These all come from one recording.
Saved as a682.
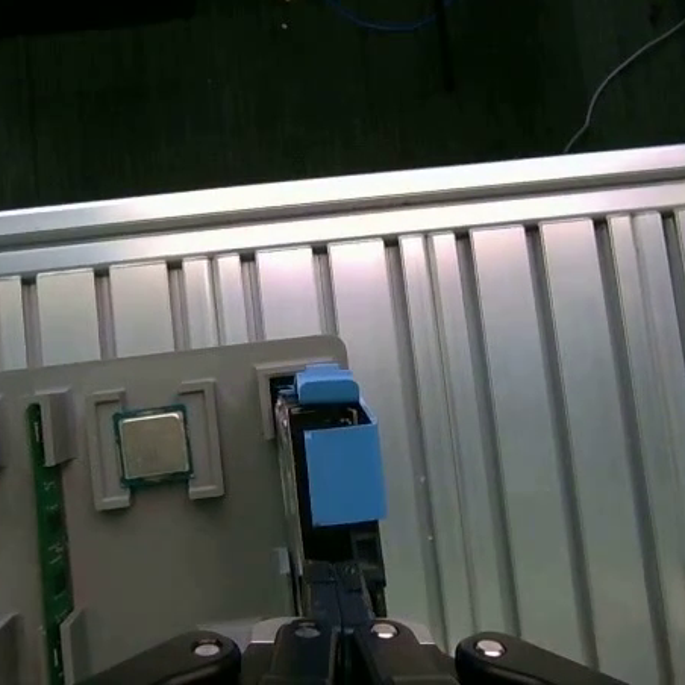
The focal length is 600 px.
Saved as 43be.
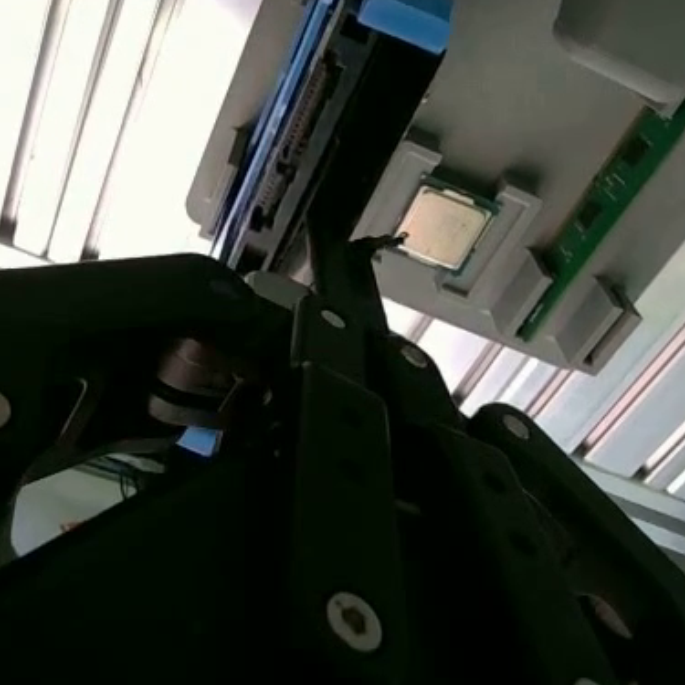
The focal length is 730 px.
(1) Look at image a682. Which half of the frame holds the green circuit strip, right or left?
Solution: left
